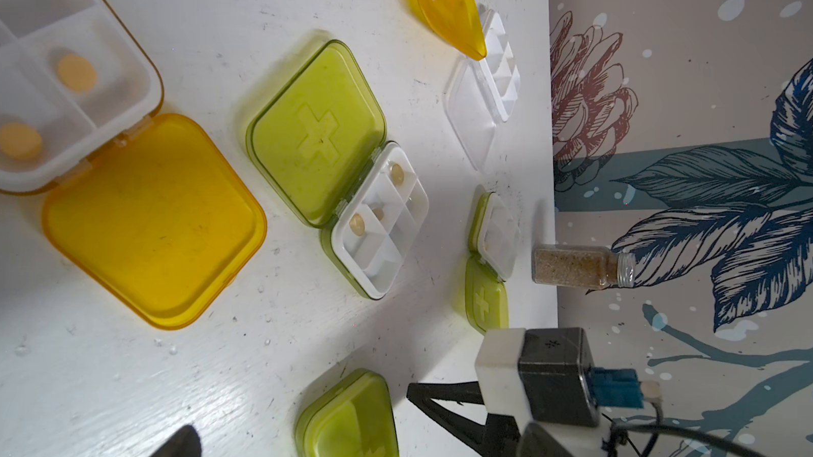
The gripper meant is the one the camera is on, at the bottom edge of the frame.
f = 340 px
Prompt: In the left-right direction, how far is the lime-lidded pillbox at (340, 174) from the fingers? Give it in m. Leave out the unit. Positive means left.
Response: +0.011

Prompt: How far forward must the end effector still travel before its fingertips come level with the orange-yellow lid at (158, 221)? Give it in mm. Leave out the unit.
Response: 77

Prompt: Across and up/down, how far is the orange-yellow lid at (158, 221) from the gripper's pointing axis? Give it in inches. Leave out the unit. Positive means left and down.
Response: [+3.5, -1.1]

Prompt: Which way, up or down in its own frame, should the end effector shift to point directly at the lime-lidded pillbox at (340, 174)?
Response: up

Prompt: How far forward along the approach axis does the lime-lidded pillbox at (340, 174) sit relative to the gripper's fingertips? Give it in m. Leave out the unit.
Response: 0.163

